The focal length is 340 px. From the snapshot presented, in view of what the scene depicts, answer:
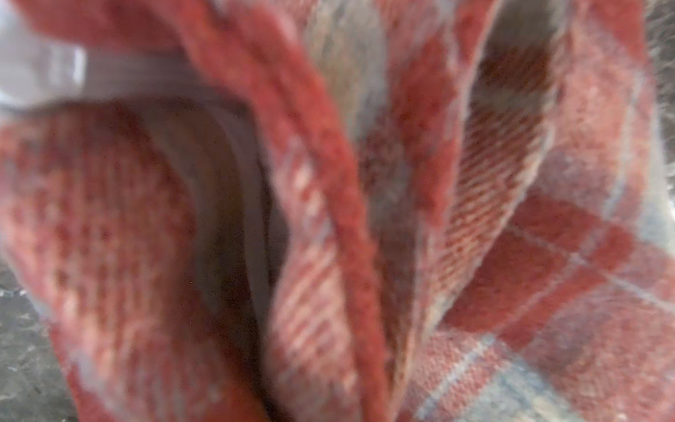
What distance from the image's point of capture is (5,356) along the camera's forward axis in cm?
13.8

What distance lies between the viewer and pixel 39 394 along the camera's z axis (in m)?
0.139

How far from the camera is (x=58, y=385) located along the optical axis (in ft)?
0.457

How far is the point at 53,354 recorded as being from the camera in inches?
5.45

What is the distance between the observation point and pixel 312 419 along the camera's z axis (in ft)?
0.184

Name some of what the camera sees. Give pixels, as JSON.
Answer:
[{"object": "cloth", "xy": [553, 303]}]

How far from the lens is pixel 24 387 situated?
139 mm

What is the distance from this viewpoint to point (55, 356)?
0.139 meters
